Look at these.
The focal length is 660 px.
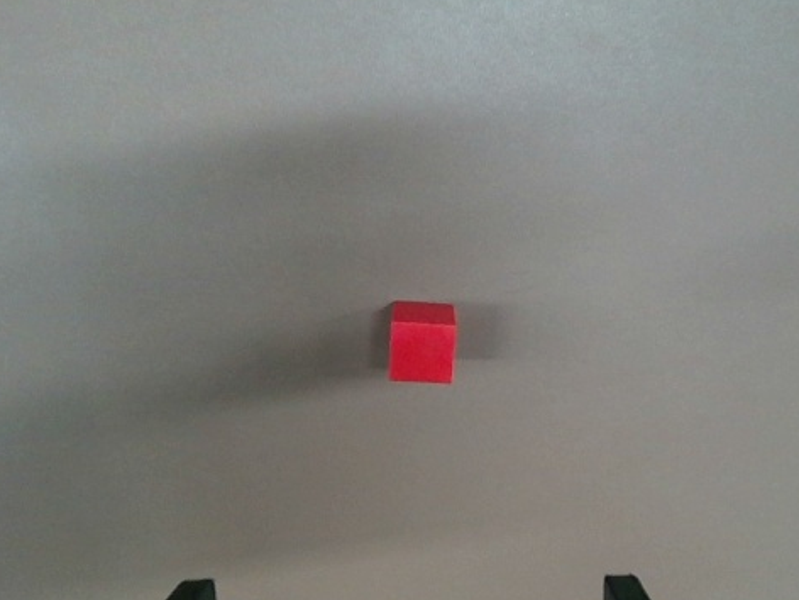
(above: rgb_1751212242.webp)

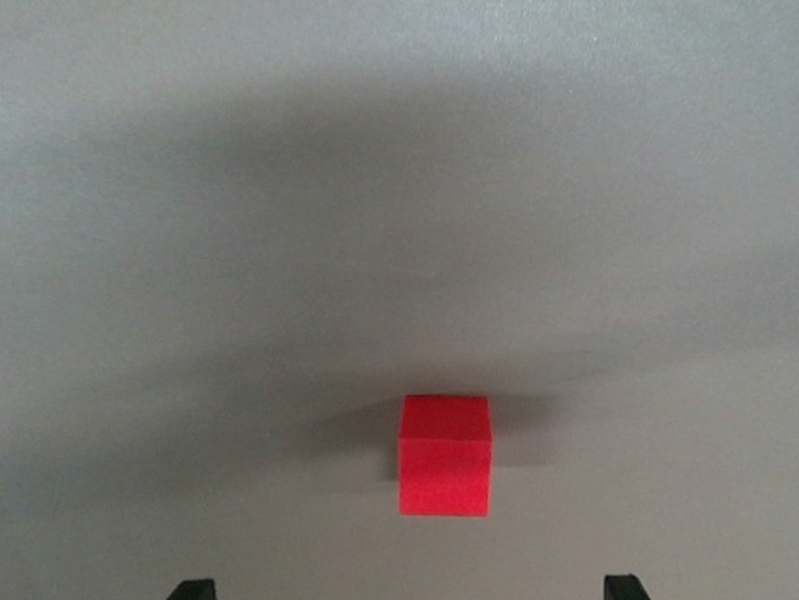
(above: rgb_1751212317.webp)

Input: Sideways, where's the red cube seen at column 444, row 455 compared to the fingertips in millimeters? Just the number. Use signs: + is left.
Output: -7
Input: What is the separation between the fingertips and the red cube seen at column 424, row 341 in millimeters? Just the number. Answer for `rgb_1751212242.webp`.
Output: 197
